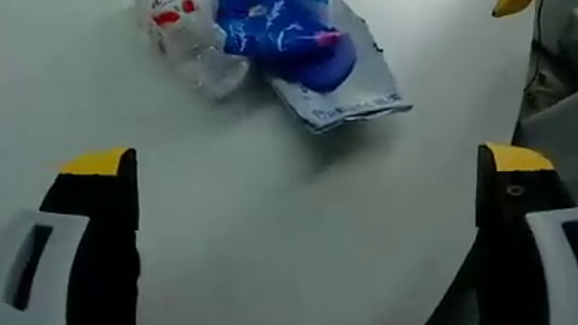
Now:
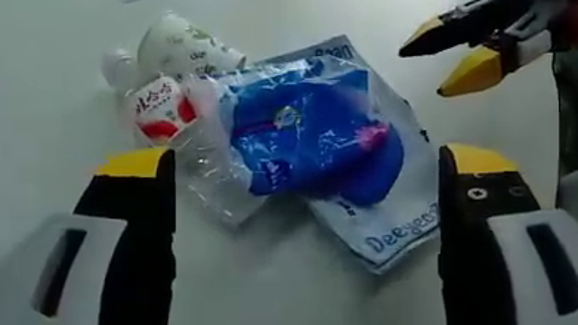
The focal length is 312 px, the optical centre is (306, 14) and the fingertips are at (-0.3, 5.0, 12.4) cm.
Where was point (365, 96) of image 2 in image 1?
[325, 9]
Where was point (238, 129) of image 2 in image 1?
[222, 11]
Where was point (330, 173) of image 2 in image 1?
[289, 57]
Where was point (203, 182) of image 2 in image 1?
[194, 60]
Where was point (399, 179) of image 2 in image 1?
[350, 77]
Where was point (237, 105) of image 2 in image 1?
out of view
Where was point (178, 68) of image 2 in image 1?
out of view
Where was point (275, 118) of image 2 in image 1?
[250, 10]
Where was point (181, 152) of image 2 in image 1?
[180, 41]
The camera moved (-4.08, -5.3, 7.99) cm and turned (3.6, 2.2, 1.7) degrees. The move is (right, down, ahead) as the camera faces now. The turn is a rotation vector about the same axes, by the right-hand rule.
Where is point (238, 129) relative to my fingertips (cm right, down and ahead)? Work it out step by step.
In image 1: (222, 11)
Lens distortion: too large to triangulate
Estimated depth ≈ 17.3 cm
Right of the camera ≈ -4.1 cm
Down from the camera ≈ 6.8 cm
From the fingertips = (right, down, depth) - fingertips = (-4.1, 6.8, 17.3) - (-0.3, 5.0, 12.4) = (-3.8, 1.8, 4.9) cm
Between the fingers? no
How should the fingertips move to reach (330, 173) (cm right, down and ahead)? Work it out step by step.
In image 1: (289, 57)
Lens distortion: too large to triangulate
Estimated depth ≈ 18.9 cm
Right of the camera ≈ 1.6 cm
Down from the camera ≈ 10.6 cm
From the fingertips = (right, down, depth) - fingertips = (1.6, 10.6, 18.9) - (-0.3, 5.0, 12.4) = (1.9, 5.6, 6.5) cm
Between the fingers? no
